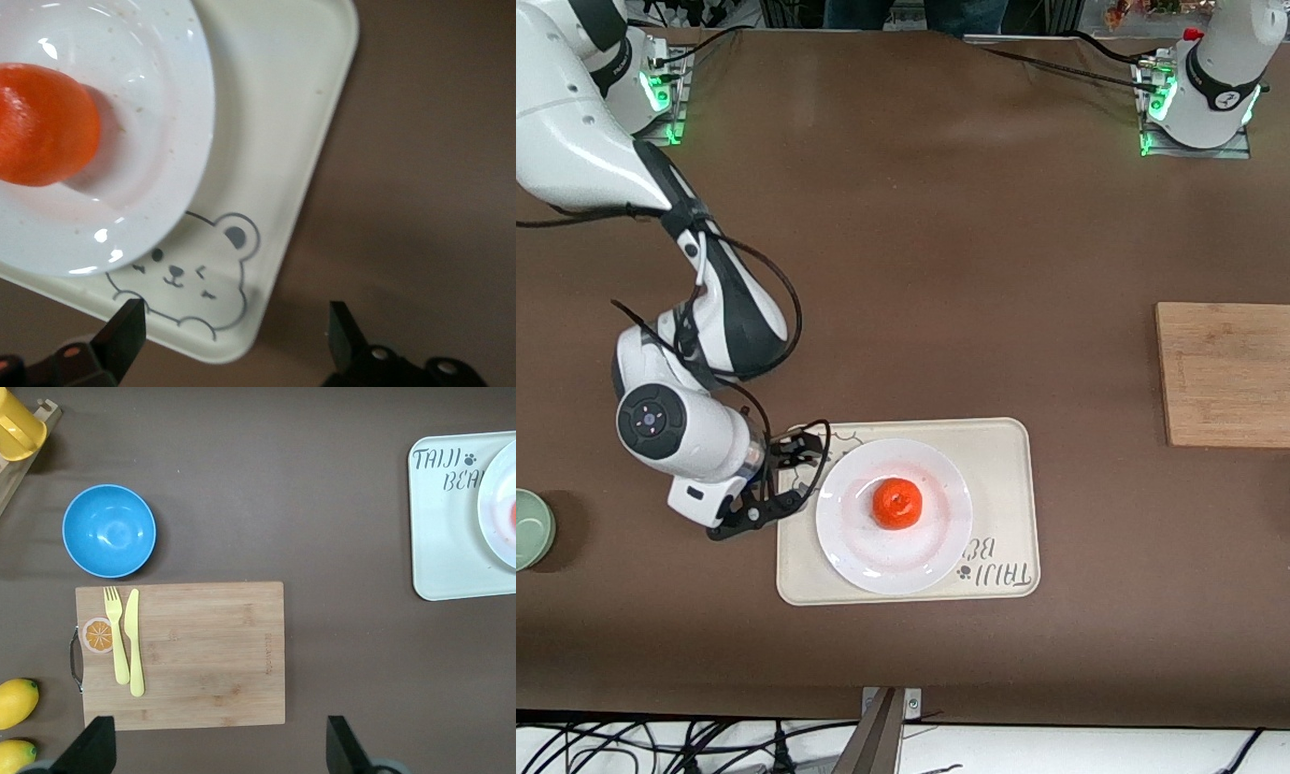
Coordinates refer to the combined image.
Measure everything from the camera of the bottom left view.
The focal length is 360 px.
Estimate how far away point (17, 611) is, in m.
0.574
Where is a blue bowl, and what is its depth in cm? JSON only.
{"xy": [109, 530], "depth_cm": 55.8}
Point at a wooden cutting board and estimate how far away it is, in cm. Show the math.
Pixel: (205, 649)
Opposite edges: (83, 659), (284, 652)
Size in pixels = sqrt((284 - 83)**2 + (659 - 652)**2) = 201 px
Actual size ~ 32.3 cm
Distance = focal length * actual size / size in pixels = 360 * 32.3 / 201 = 57.9 cm
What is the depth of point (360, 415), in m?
0.572
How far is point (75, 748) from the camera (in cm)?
12.2
